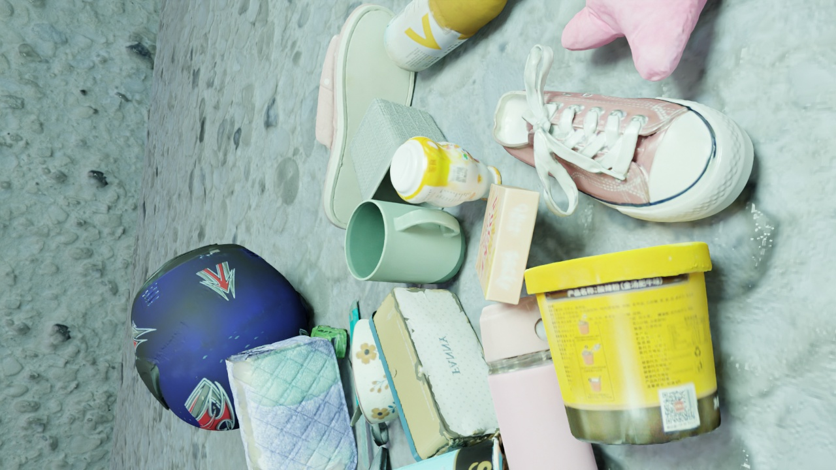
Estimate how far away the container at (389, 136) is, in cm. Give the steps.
Opposite edges: (420, 109), (362, 200)
Actual size across the line of sight: about 12.0 cm
Apparent size = sqrt((420 - 362)^2 + (200 - 109)^2) = 108 px
Focal length: about 600 px
Depth = focal length * actual size / apparent size = 600 * 12.0 / 108 = 66.7 cm
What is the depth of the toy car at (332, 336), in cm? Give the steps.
Opposite edges: (312, 328), (345, 355)
Actual size across the line of sight: about 6.1 cm
Apparent size = sqrt((345 - 312)^2 + (355 - 328)^2) = 43 px
Depth = focal length * actual size / apparent size = 600 * 6.1 / 43 = 85.1 cm
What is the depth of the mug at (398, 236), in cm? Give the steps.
Opposite edges: (344, 243), (466, 243)
Actual size across the line of sight: about 12.5 cm
Apparent size = 466 - 344 = 122 px
Depth = focal length * actual size / apparent size = 600 * 12.5 / 122 = 61.5 cm
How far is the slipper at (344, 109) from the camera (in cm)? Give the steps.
Opposite edges: (382, 7), (338, 227)
Actual size across the line of sight: about 27.8 cm
Apparent size = sqrt((382 - 338)^2 + (227 - 7)^2) = 224 px
Depth = focal length * actual size / apparent size = 600 * 27.8 / 224 = 74.5 cm
